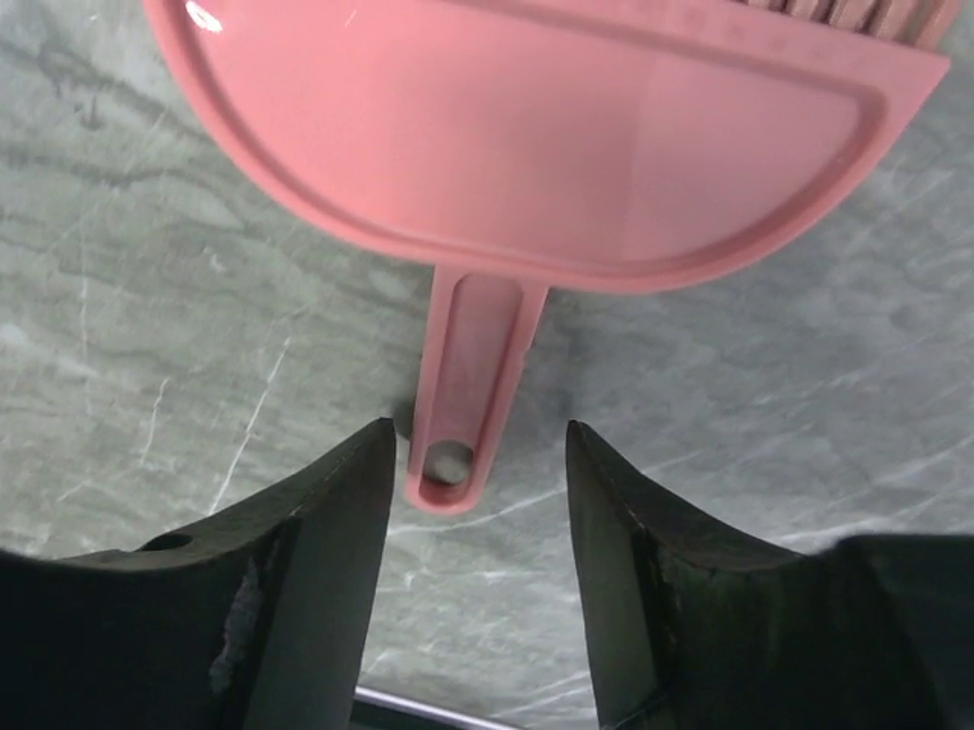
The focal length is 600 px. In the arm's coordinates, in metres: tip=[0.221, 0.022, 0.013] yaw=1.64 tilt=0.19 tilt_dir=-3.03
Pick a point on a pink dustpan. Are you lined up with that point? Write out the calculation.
Pink dustpan: pixel (533, 145)
Spot straight below the gripper: (477, 429)
Offset right in the picture ≈ 0.012 m
Offset up in the picture ≈ 0.071 m
Picture right, in the arm's axes = (cos(yaw), sin(yaw)) = (cos(1.64), sin(1.64)) = (-0.069, 0.998)
Picture up, in the arm's axes = (-sin(yaw), cos(yaw)) = (-0.998, -0.069)
Move = offset right · picture right + offset up · picture up = 0.012 · (-0.069, 0.998) + 0.071 · (-0.998, -0.069) = (-0.072, 0.007) m
Goal = tip + move = (0.221, 0.022) + (-0.072, 0.007) = (0.149, 0.029) m
Length of the move = √((-0.072)² + 0.007²) = 0.072 m
Lined up (within 0.02 m)? 0.072 ≥ 0.02, so no
